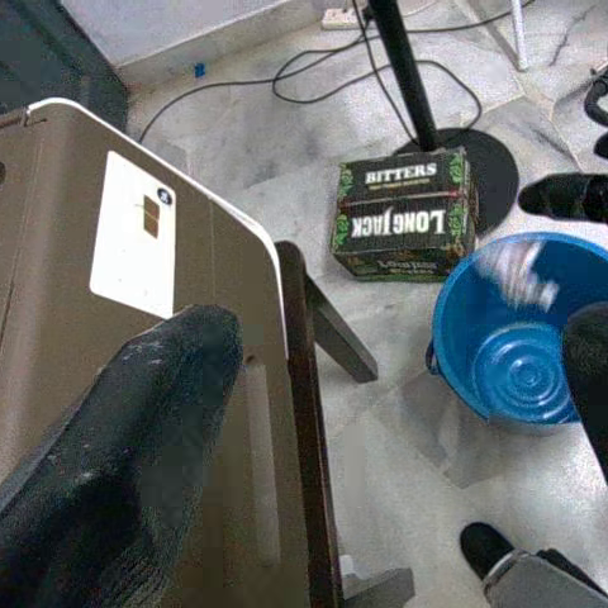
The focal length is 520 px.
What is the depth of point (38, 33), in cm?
104.3
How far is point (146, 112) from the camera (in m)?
1.296
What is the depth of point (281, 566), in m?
0.307
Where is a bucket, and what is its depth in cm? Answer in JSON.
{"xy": [495, 351], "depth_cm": 86.1}
